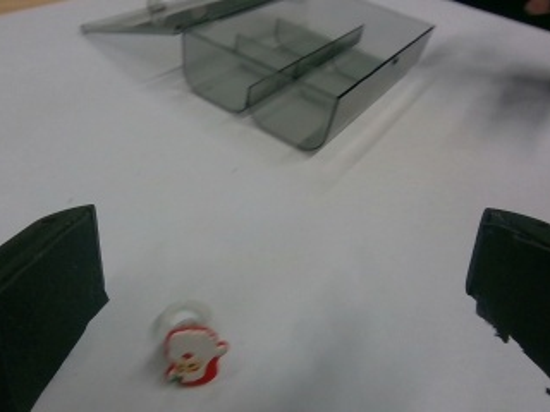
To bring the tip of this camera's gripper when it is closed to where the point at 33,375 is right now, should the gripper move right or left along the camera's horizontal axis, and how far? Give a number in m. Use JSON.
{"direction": "left", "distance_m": 0.044}

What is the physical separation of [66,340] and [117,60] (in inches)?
10.94

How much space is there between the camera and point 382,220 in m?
0.216

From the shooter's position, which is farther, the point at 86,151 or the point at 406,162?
the point at 406,162

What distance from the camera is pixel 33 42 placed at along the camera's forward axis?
0.956 feet

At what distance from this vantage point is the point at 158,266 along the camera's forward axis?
169 mm

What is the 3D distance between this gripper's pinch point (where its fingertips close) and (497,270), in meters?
0.056

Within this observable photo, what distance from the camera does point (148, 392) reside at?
132mm

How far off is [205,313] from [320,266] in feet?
0.201

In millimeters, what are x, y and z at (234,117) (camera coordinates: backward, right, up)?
(-262, -29, 63)

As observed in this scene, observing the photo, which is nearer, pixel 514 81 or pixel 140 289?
pixel 140 289

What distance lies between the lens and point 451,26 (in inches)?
18.61

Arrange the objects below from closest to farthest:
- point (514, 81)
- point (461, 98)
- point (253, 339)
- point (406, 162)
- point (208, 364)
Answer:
point (208, 364) → point (253, 339) → point (406, 162) → point (461, 98) → point (514, 81)

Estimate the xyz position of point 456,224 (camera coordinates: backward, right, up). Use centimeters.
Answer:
(-22.5, 10.5, -1.1)

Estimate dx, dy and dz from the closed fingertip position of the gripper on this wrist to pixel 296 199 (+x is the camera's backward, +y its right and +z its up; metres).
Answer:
(-0.102, 0.010, 0.010)

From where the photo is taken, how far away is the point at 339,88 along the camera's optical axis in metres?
0.314

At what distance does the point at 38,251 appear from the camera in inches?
2.57

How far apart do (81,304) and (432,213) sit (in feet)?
0.665

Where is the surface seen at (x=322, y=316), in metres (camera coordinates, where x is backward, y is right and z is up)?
(-0.166, 0.021, -0.049)

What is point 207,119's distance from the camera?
0.839 feet

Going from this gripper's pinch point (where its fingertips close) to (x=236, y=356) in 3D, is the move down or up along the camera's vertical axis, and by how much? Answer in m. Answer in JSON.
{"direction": "down", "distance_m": 0.053}

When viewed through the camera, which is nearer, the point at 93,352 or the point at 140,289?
the point at 93,352

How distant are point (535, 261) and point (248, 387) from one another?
10.7 centimetres

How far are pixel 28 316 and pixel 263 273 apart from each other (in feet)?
0.400

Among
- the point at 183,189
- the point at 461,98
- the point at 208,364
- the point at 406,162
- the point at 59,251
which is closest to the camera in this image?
the point at 59,251

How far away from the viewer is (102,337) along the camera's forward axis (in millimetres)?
141

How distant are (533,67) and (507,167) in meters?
0.218
